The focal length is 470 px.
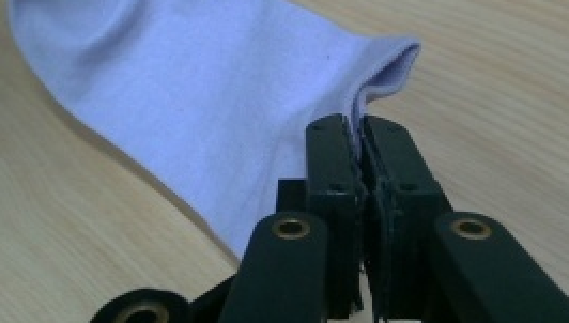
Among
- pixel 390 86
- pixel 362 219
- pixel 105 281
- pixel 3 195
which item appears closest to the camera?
pixel 362 219

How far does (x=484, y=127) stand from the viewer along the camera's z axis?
177mm

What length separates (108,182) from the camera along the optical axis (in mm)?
196

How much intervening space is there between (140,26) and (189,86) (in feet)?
0.111

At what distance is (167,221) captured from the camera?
0.184m

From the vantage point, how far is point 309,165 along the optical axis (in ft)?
0.286

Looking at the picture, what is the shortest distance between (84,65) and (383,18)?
132mm

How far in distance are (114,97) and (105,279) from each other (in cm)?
7.3

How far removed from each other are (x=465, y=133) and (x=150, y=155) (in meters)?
0.125

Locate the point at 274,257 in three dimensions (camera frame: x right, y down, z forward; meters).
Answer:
(-0.001, 0.013, 0.066)

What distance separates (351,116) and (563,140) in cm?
9.8

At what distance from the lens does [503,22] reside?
195 millimetres

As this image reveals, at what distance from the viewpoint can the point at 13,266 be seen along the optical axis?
0.615ft

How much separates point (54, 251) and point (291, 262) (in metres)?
0.153

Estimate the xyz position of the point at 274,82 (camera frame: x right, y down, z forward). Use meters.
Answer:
(-0.004, -0.031, 0.180)

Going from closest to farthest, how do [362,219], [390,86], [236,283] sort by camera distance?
[236,283], [362,219], [390,86]

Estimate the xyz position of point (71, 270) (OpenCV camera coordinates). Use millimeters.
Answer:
(-80, 40, 183)

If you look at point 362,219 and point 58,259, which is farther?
point 58,259

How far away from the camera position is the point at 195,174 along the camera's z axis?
18.4 centimetres

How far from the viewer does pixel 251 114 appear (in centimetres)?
18.0

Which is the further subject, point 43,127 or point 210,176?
point 43,127

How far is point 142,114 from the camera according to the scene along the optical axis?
0.642 ft

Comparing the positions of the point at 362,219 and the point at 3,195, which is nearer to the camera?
the point at 362,219
